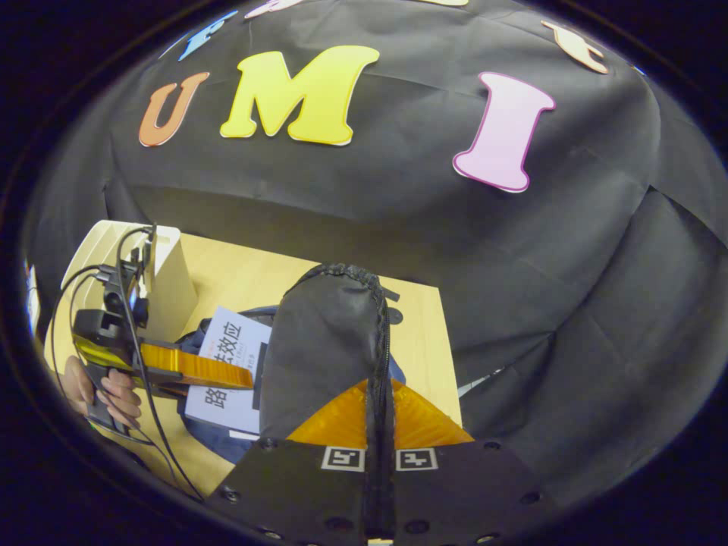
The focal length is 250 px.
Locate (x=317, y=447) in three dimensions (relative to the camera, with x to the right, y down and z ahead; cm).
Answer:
(-1.8, 6.8, 6.6)

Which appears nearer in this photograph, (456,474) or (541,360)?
(456,474)

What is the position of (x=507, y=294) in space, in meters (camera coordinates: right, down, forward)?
(0.410, 0.061, 0.629)

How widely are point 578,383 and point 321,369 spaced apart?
2.523 feet

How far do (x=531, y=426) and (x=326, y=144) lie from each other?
1105mm

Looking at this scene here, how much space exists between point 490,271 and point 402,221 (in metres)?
0.278

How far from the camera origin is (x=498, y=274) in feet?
1.977

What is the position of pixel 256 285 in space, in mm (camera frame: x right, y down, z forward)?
(-276, 31, 601)

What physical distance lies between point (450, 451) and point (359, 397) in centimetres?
6.2

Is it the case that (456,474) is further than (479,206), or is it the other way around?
(479,206)

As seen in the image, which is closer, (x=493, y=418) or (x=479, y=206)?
(x=479, y=206)

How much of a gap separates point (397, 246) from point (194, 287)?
545 mm

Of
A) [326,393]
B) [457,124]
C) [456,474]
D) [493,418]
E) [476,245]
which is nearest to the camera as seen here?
[456,474]

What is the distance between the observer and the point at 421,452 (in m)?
0.061

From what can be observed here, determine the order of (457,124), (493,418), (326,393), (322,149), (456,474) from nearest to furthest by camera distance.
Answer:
(456,474) < (326,393) < (457,124) < (322,149) < (493,418)

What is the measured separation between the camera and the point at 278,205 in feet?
1.933

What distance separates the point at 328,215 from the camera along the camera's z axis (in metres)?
0.589

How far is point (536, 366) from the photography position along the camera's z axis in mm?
648

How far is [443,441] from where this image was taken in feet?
0.235

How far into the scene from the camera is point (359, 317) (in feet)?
0.543

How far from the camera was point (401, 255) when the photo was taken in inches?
25.53

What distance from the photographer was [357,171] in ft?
1.657

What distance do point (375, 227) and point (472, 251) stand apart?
0.248 m
